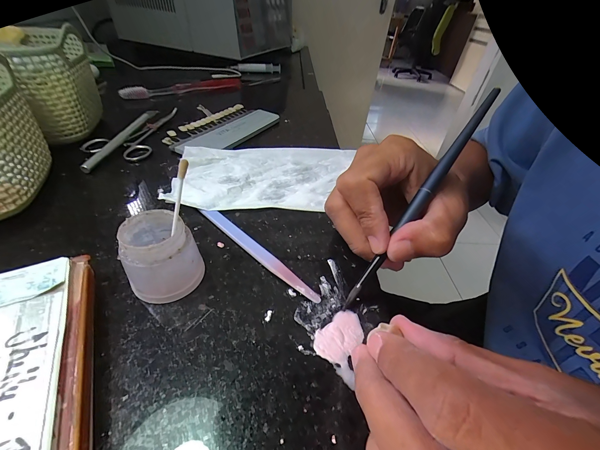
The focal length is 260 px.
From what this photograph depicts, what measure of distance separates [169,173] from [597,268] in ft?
1.110

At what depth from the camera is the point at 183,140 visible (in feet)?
0.920

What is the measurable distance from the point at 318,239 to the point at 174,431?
13.2 cm

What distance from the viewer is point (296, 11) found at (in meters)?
0.789

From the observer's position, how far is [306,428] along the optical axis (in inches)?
4.29

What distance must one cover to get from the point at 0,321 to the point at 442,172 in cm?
23.2

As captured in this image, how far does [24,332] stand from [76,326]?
16mm

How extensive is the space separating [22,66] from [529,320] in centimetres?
48.7

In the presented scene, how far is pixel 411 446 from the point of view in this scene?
7.3 cm

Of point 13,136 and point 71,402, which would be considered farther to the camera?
point 13,136

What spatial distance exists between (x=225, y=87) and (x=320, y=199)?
0.355 metres

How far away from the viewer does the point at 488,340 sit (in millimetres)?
253

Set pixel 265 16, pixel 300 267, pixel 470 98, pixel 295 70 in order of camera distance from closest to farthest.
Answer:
1. pixel 300 267
2. pixel 265 16
3. pixel 295 70
4. pixel 470 98

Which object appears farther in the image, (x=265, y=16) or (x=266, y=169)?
(x=265, y=16)

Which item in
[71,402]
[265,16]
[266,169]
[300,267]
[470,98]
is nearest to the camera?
[71,402]

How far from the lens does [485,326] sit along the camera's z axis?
259 mm

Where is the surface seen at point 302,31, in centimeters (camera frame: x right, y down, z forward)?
(0.9, -64.5, 86.4)

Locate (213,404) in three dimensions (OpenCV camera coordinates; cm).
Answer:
(-3.7, 7.8, 11.2)

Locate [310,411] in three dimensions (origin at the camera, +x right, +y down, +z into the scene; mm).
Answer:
(5, 81, 113)

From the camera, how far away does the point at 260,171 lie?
25.1 cm

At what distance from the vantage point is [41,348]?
104 mm

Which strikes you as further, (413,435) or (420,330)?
(420,330)

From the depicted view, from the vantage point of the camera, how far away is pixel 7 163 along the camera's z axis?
0.169 metres
